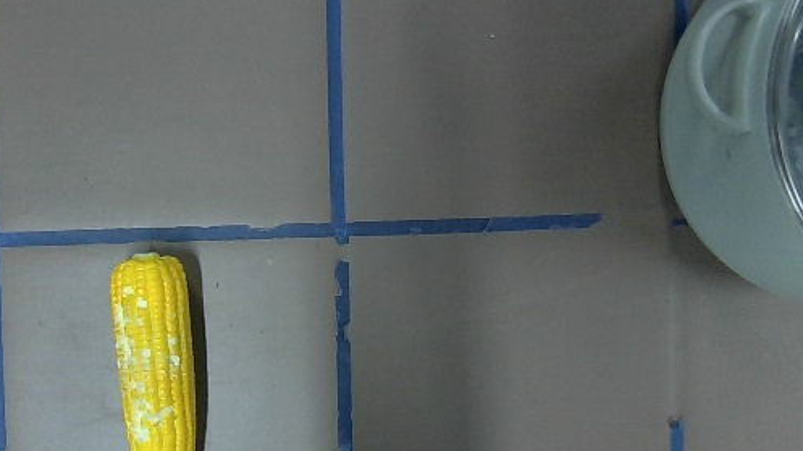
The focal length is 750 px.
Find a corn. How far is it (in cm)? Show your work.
Position in the image: (147, 283)
Endpoints: (122, 394), (194, 388)
Apparent size = √((194 - 122)² + (394 - 388)²) = 72 px
Actual size ≈ 4.6 cm
Depth = focal length · actual size / apparent size = 750 · 4.6 / 72 = 47.9 cm
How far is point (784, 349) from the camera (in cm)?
54.4
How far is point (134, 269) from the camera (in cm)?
48.0
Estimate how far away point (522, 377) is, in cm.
53.6
